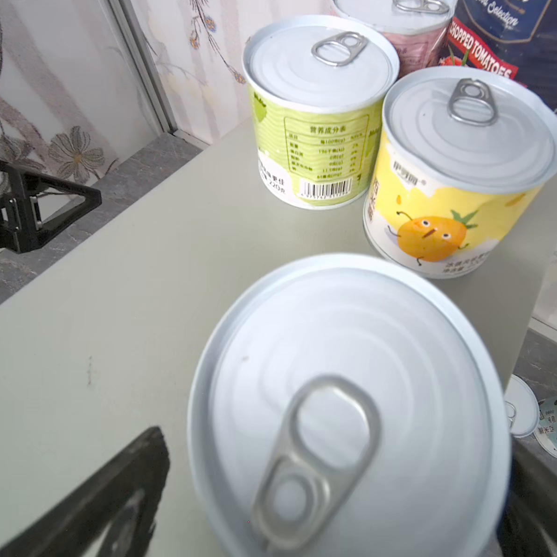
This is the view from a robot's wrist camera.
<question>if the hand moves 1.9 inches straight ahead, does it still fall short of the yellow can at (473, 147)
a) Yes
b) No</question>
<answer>a</answer>
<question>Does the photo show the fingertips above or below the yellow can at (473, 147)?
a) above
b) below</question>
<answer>b</answer>
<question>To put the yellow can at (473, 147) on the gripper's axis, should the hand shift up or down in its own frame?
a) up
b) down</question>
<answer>a</answer>
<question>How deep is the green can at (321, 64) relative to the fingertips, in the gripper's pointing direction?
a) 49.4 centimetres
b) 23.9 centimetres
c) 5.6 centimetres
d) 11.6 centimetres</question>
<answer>d</answer>
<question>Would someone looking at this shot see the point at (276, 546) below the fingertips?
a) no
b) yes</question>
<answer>b</answer>
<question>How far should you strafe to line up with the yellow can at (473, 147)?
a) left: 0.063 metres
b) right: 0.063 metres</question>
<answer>b</answer>
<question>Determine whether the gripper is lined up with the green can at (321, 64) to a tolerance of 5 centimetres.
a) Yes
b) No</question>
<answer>b</answer>
